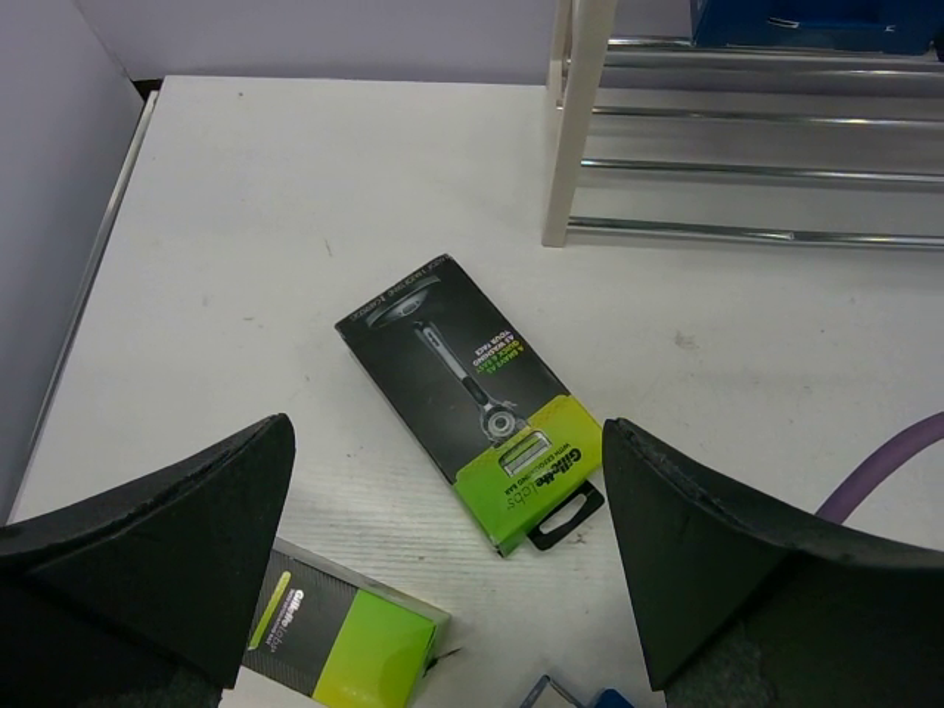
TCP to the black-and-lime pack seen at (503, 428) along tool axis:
11.8 cm
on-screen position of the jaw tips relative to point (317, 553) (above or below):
above
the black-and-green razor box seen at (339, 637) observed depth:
28.4 cm
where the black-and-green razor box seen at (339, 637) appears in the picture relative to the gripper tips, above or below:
below
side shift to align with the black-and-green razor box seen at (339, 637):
left by 5.8 cm
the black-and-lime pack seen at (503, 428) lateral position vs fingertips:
right by 2.5 cm
